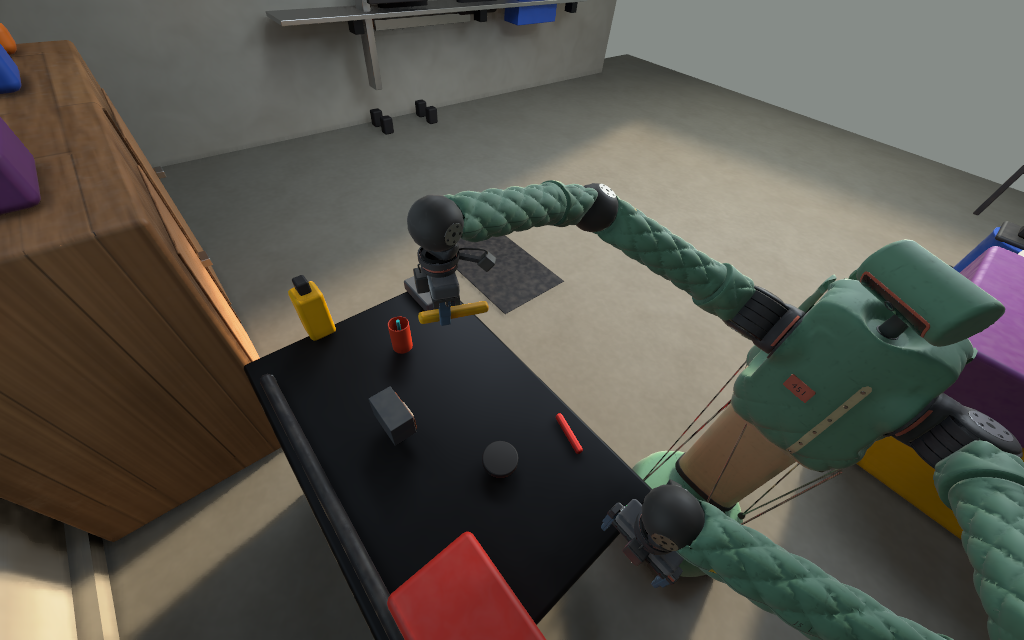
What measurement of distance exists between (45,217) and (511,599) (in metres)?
1.57

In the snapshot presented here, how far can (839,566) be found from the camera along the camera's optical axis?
1.88 m

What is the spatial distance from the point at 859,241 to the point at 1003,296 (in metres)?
2.24

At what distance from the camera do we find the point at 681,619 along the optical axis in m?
1.70

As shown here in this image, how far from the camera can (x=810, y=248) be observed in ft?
12.06

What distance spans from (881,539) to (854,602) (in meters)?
2.17

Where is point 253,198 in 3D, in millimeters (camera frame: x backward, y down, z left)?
(-3569, -1089, 2316)

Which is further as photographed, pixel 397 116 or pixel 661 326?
pixel 397 116

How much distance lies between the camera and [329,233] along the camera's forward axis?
3308mm

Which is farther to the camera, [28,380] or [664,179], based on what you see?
[664,179]

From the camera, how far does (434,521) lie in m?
1.06

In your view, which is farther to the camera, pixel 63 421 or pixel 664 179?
pixel 664 179

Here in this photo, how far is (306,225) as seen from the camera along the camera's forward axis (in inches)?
132.23

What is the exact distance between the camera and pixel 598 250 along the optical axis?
3.42 meters

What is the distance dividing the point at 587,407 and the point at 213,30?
4.46m

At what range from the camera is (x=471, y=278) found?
10.000ft

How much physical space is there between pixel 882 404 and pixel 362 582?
1.25 meters

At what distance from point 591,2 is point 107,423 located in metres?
7.23

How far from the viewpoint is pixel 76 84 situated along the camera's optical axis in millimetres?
1700

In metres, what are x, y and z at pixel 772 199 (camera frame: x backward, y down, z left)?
(-4.254, -1.287, -2.782)

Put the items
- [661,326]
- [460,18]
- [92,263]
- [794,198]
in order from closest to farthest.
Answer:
[92,263]
[661,326]
[794,198]
[460,18]

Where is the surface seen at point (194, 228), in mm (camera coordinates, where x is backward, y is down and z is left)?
(-3225, -741, 2570)

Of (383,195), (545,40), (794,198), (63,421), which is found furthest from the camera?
(545,40)
